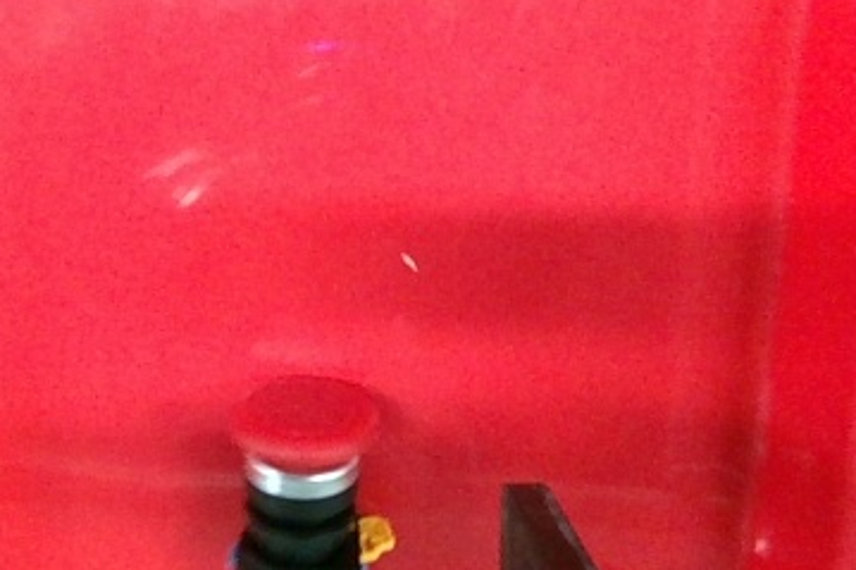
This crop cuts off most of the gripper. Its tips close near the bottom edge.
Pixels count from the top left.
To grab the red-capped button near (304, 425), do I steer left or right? Right, judging by the image.
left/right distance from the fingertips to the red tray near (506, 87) Just about 6.4 cm to the right.
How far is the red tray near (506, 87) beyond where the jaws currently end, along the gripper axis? About 7.7 cm along the axis.
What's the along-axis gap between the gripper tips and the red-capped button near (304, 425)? 8.0 cm more.
